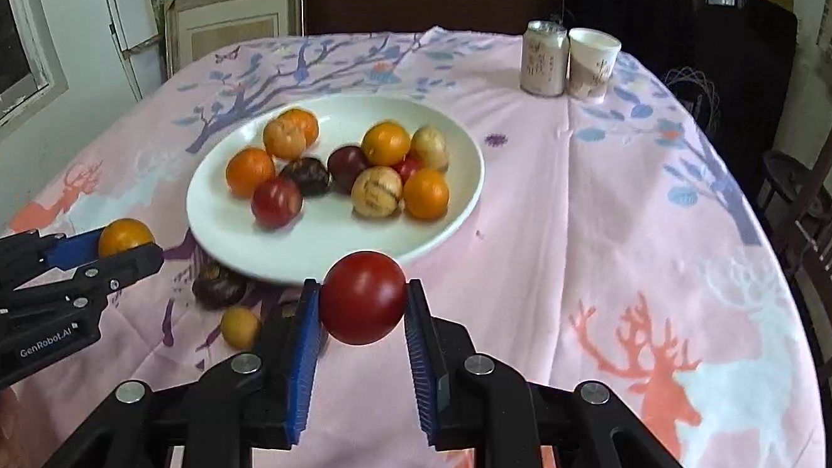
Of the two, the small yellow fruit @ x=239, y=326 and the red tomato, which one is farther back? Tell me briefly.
The more distant is the small yellow fruit.
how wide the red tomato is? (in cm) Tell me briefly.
I'd say 2.6 centimeters.
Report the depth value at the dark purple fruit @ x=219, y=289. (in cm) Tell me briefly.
25.4 centimeters or so.
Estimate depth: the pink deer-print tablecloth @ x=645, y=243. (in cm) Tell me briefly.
The depth is 24.9 centimeters.
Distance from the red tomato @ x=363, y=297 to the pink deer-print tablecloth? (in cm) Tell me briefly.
They're about 26.6 centimeters apart.
